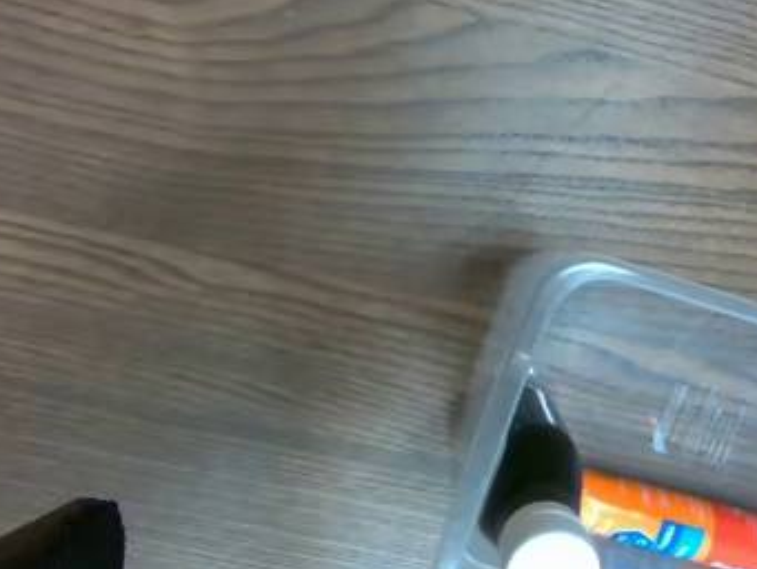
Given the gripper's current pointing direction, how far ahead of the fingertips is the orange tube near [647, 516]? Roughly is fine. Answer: 17 cm
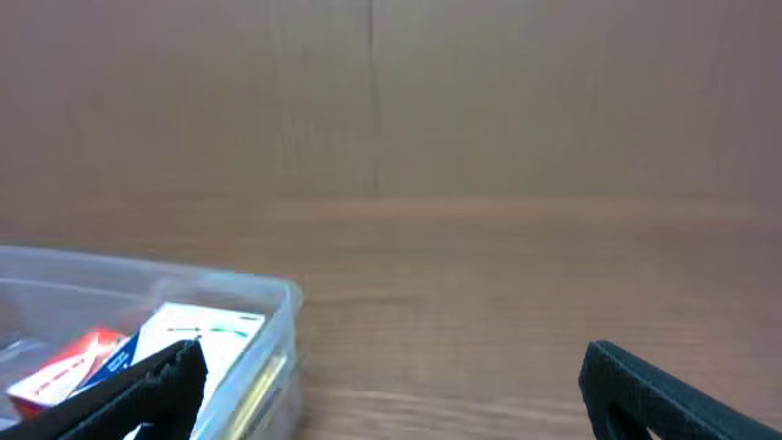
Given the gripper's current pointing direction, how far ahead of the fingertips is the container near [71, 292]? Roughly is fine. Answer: 21 cm
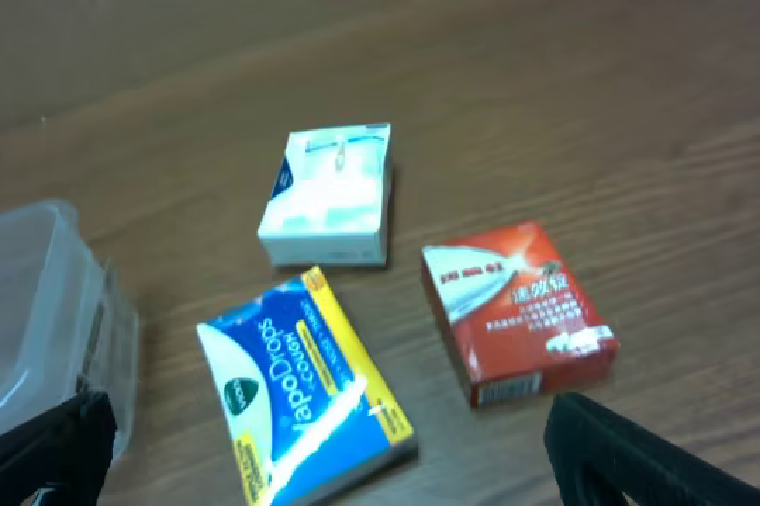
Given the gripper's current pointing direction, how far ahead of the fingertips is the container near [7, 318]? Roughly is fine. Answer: 19 cm
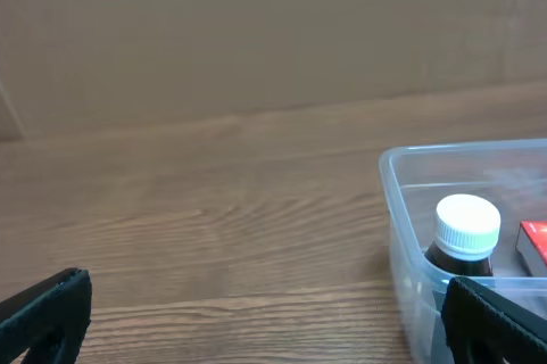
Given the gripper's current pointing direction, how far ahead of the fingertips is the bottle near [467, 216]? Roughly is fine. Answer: 8 cm
